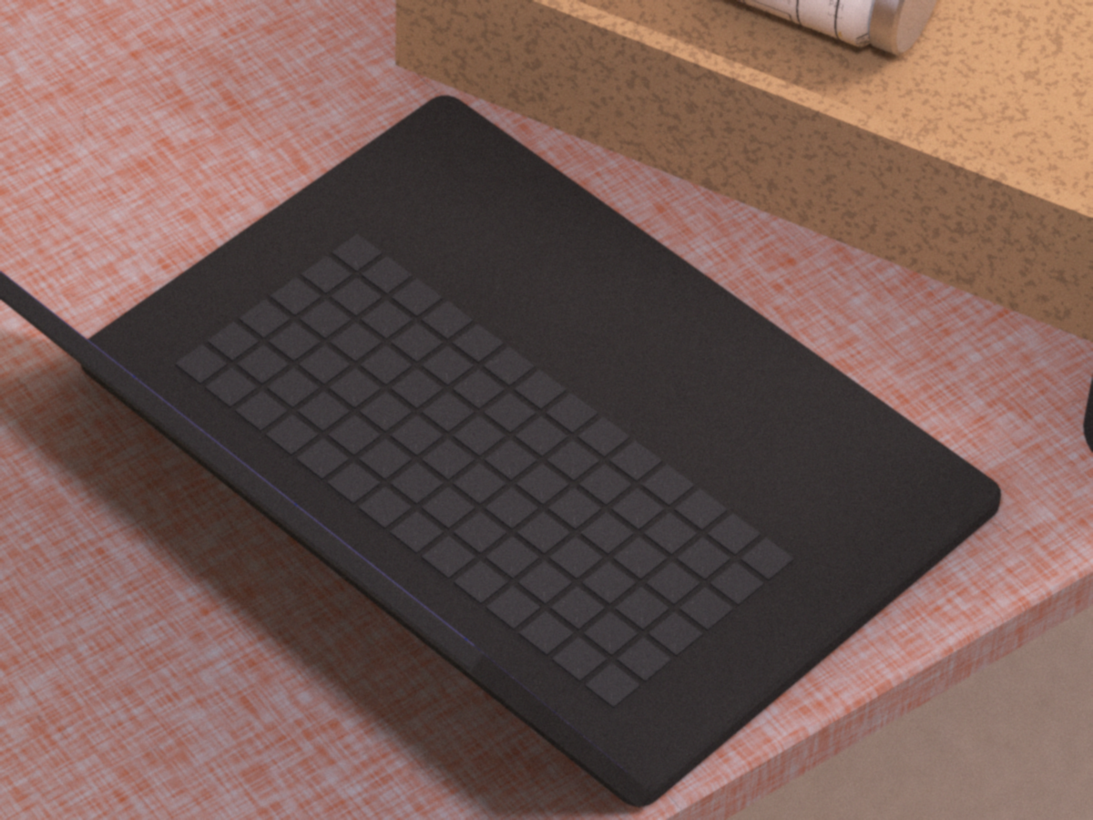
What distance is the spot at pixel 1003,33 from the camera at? 2.02 metres
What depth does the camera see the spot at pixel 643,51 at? 1.90 metres
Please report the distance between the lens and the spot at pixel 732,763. 1.73 metres
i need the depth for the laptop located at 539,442 1.83 metres
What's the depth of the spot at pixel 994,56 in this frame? 2.01 metres
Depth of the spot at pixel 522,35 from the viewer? 1.94 metres
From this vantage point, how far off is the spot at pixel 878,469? 1.82 metres
